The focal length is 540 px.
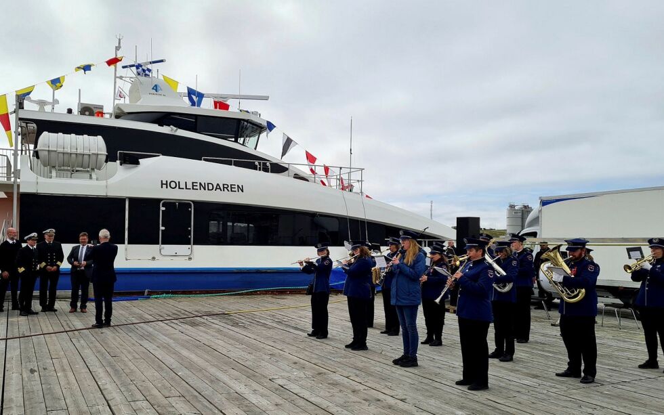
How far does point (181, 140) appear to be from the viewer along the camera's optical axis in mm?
14539

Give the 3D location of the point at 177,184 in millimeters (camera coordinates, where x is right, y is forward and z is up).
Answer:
(-3792, 13406, 567)

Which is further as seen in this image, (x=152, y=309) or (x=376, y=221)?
(x=376, y=221)

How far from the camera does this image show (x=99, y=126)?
13.8 meters

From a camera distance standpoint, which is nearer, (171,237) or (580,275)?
(580,275)

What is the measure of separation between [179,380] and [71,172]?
8.92 meters

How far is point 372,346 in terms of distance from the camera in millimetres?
7891

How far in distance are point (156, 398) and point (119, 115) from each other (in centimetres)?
1228

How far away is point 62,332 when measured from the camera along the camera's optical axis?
27.4 ft

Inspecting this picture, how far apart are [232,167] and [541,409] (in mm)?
10829

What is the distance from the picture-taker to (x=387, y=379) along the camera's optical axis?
5941 millimetres

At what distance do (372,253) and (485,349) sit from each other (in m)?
7.53

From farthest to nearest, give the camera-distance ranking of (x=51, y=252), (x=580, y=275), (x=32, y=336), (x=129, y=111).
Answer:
(x=129, y=111) > (x=51, y=252) > (x=32, y=336) > (x=580, y=275)

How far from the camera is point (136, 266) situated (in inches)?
509

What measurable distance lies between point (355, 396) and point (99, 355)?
352 centimetres

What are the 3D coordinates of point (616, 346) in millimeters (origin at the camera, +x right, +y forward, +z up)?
(4319, 8281, -2121)

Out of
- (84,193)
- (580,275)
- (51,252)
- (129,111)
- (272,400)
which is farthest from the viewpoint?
(129,111)

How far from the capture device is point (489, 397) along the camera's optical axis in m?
5.30

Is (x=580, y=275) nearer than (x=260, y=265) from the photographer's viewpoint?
Yes

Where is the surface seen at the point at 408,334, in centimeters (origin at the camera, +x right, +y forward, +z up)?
(92, 658, -153)

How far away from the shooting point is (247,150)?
15602 mm

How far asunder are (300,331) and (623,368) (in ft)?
15.4

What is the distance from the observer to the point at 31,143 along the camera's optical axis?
1397cm
